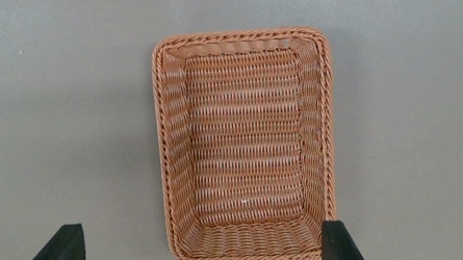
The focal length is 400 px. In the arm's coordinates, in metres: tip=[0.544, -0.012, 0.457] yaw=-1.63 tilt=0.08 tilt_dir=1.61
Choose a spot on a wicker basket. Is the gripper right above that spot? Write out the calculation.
Wicker basket: pixel (242, 97)
Going straight down, the gripper lands at: (245, 86)
Offset right in the picture ≈ -0.004 m
Offset up in the picture ≈ -0.017 m
Picture right, in the arm's axes = (cos(yaw), sin(yaw)) = (cos(-1.63), sin(-1.63)) = (-0.059, -0.998)
Picture up, in the arm's axes = (-sin(yaw), cos(yaw)) = (0.998, -0.059)
Move = offset right × picture right + offset up × picture up = -0.004 × (-0.059, -0.998) + (-0.017) × (0.998, -0.059) = (-0.017, 0.005) m
Goal = tip + move = (0.544, -0.012) + (-0.017, 0.005) = (0.527, -0.007) m
Length of the move = √((-0.017)² + 0.005²) = 0.018 m
Lined up (within 0.02 m)? 0.018 < 0.02, so yes
